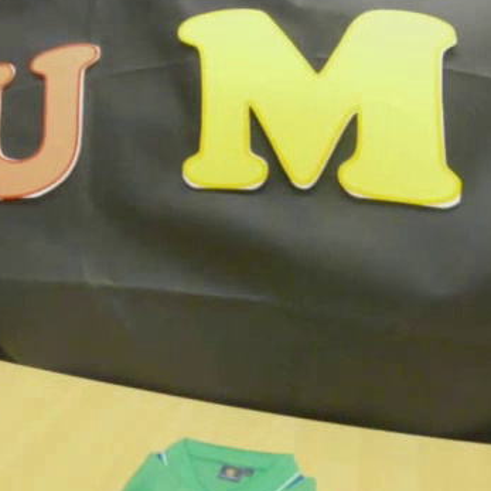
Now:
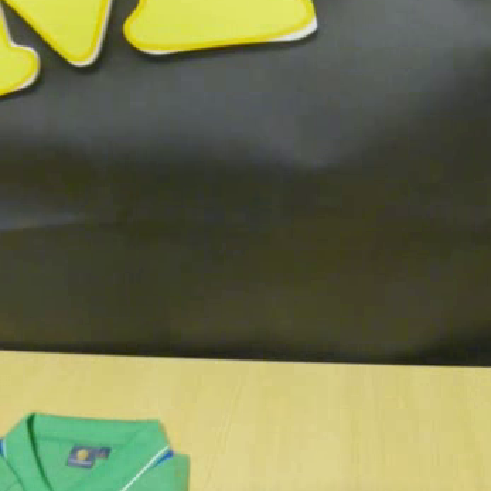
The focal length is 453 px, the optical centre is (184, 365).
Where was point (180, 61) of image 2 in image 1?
[367, 204]
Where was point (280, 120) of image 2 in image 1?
[421, 260]
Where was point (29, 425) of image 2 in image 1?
[183, 446]
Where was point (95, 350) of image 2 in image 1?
[226, 402]
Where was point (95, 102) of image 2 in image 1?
[298, 216]
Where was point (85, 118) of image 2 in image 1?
[289, 227]
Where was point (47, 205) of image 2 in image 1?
[238, 282]
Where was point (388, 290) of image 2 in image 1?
[459, 383]
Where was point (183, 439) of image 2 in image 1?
[307, 471]
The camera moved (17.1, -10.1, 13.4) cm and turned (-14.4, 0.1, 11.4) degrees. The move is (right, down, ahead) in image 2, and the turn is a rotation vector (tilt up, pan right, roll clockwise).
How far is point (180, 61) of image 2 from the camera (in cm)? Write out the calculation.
Match in image 1: (367, 204)
Lens distortion: too large to triangulate
Depth: about 28.8 cm
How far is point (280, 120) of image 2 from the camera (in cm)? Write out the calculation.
Match in image 1: (421, 260)
Lens distortion: too large to triangulate
Depth: about 30.3 cm
